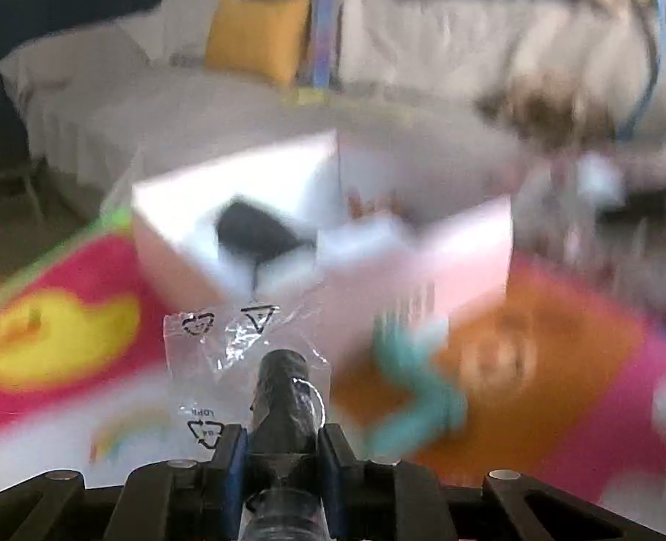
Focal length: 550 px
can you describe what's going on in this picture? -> a black gripper is holding a dark item in a clear plastic bag above a colorful mat with a yellow duck on it. behind it there's an open pale pink box with a few things inside and a teal object next to it. a couch with a light cover and a yellow pillow is in the background, and most of the scene is blurry.
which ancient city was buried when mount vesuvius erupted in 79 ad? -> pompeii
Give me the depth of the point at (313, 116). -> 105.2 cm
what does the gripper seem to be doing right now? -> holding a plastic-wrapped black item
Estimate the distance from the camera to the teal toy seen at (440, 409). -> 26.2 cm
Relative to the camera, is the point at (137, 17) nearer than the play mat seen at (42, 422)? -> No
